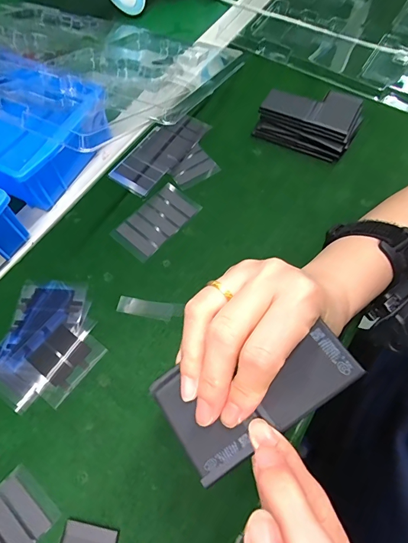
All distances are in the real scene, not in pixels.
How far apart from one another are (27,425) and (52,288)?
0.119 metres

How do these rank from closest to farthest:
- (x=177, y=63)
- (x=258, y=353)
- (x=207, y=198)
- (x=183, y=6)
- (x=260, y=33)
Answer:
(x=258, y=353) → (x=207, y=198) → (x=177, y=63) → (x=260, y=33) → (x=183, y=6)

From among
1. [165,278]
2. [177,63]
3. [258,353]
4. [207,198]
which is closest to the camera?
[258,353]

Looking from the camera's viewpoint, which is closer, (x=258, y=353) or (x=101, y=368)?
(x=258, y=353)

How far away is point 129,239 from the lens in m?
0.364

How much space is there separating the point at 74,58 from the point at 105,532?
44.5cm

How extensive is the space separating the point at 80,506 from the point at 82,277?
18.7 cm

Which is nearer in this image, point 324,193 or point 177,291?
point 177,291

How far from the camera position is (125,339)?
0.320 meters

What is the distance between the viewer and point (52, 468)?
278 millimetres

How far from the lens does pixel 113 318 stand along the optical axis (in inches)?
12.90

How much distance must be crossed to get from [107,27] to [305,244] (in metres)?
0.406

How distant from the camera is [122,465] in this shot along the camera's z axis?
0.277 meters

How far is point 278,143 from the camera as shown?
41.9cm

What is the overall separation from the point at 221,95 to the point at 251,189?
0.503 feet

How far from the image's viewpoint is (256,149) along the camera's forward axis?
0.418 m

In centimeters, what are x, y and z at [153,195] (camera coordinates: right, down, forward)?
(-5.4, -8.1, 38.8)

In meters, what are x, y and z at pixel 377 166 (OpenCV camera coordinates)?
(0.195, -0.118, 0.407)

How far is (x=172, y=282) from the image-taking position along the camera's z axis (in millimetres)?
342

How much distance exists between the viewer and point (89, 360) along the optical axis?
313 millimetres

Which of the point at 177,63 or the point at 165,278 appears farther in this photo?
the point at 177,63

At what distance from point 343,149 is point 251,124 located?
0.366 feet

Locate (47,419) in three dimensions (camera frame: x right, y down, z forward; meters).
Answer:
(-0.126, 0.120, 0.292)
